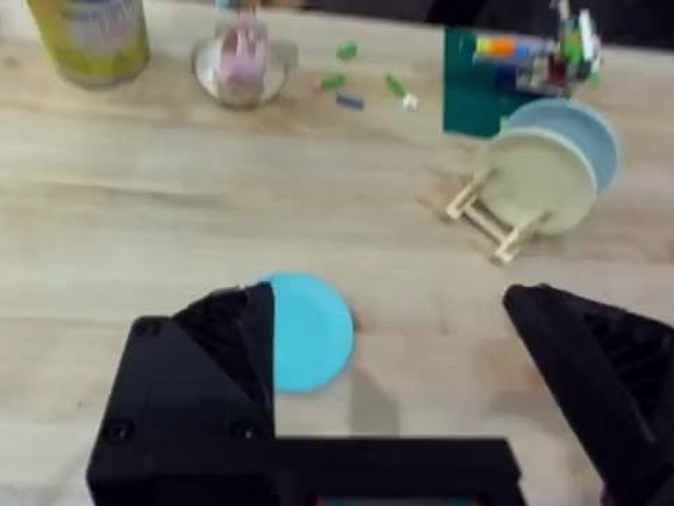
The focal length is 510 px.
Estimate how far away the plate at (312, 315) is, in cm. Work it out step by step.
Real span ~ 10.7 cm
Edge pixels: (304, 274), (317, 387)
Span in the image = sqrt((317 - 304)**2 + (387 - 274)**2) = 114 px
Depth = focal length * real span / span in the image = 510 * 10.7 / 114 = 47.9 cm
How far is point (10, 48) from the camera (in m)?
0.57
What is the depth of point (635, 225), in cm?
57.6
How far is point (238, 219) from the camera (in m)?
0.52
